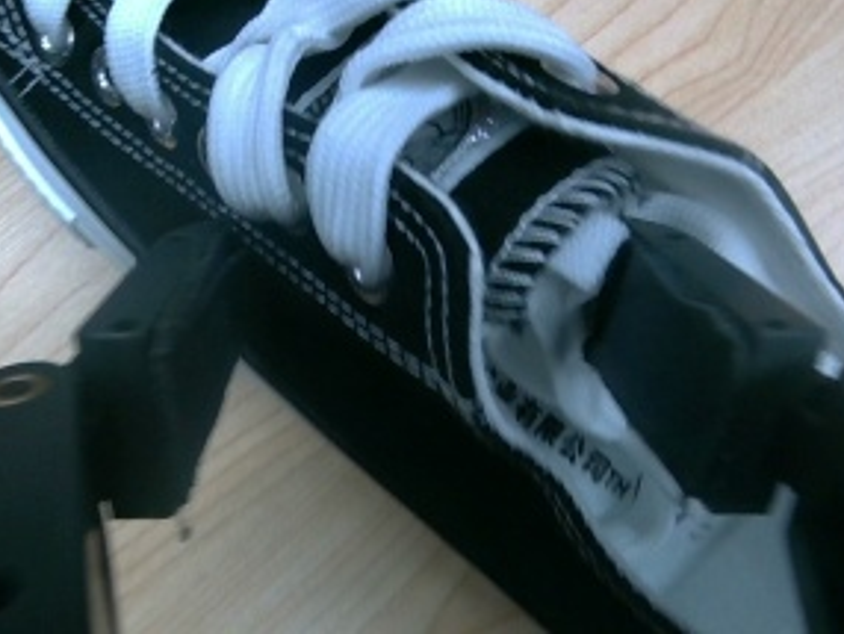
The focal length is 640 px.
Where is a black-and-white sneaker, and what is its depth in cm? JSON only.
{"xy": [278, 81], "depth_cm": 9.9}
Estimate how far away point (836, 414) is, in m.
0.068
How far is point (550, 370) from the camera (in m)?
0.097
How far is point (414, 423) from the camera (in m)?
0.118
